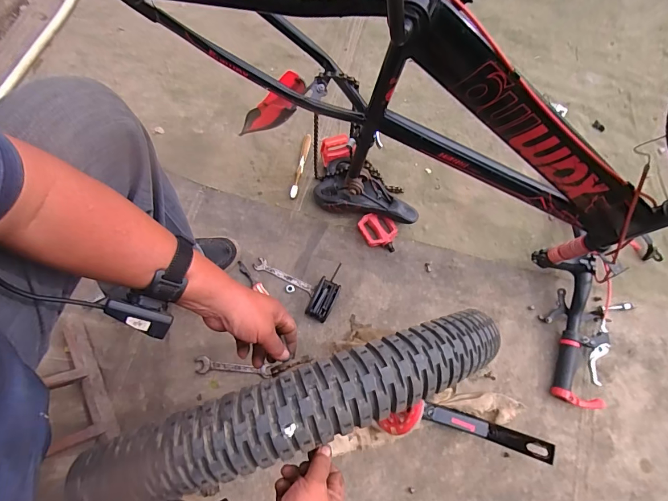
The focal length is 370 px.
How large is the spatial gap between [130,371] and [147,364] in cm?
3.4

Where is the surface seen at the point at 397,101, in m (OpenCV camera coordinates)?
(0.160, -0.383, 0.971)

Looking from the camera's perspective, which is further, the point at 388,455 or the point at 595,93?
the point at 595,93

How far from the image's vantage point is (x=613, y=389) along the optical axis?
0.759 metres

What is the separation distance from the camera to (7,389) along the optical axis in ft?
0.899

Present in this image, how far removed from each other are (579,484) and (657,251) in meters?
0.495

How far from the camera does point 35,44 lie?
0.919 m

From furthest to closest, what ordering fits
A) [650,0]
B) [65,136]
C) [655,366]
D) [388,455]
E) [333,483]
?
1. [650,0]
2. [655,366]
3. [388,455]
4. [333,483]
5. [65,136]

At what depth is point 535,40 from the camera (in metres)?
0.977

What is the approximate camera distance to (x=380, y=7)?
403 mm

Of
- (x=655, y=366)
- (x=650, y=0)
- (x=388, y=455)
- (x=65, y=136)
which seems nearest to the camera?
(x=65, y=136)

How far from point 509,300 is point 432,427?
1.002ft

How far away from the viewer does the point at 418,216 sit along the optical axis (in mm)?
829

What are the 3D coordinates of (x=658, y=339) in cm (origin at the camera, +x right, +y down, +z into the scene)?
(65.3, 18.0, 79.0)

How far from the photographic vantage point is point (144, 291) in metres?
0.384

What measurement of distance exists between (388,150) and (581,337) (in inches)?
21.93

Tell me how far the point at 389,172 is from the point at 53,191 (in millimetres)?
701

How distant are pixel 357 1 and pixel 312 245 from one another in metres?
0.494

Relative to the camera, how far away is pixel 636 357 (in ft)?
2.555

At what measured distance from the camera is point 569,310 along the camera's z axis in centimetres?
77.6

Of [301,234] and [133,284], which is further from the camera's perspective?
[301,234]

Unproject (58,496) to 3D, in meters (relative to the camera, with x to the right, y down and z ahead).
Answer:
(-0.475, 0.423, 0.621)
